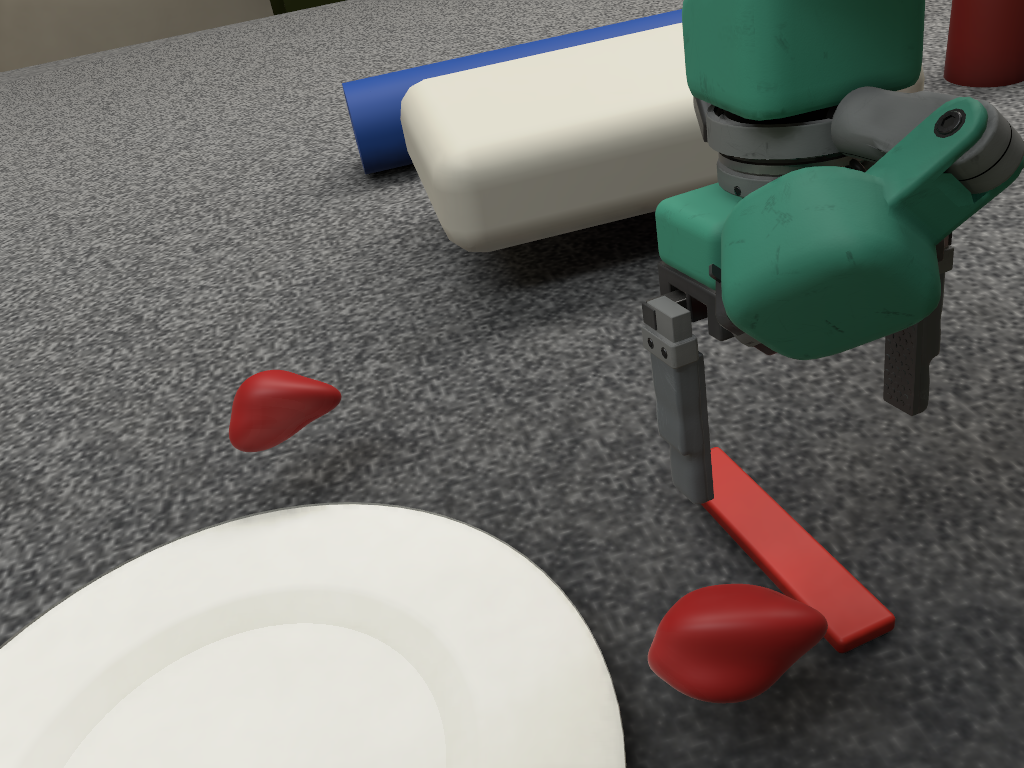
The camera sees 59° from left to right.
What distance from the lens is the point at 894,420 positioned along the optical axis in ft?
1.79

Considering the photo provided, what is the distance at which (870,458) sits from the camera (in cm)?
52.2

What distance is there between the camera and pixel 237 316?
78.6 centimetres

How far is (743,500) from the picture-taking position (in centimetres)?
49.5

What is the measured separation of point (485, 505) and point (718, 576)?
0.471ft

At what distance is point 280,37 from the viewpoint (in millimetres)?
1690

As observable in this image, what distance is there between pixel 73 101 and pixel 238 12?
4.691 ft

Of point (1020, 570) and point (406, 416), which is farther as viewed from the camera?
point (406, 416)

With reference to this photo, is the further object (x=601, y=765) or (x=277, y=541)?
(x=277, y=541)

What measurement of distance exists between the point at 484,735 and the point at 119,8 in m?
2.87

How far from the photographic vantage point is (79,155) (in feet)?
4.12

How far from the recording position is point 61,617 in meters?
0.49

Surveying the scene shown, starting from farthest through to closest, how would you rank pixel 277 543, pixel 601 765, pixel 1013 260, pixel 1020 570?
pixel 1013 260 → pixel 277 543 → pixel 1020 570 → pixel 601 765

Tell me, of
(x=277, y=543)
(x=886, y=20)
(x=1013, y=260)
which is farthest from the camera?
(x=1013, y=260)

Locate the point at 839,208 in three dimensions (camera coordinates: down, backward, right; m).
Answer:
(-0.054, -0.279, 0.100)

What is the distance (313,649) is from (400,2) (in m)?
1.60

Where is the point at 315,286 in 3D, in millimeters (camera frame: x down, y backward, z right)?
(-87, -811, -175)

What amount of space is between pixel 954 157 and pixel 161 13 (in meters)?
2.92

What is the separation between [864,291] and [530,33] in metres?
1.27

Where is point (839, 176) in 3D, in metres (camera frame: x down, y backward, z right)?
(-0.065, -0.285, 0.103)

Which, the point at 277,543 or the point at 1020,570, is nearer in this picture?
the point at 1020,570

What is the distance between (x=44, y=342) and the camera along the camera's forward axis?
80.0cm

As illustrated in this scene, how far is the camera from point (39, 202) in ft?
3.66
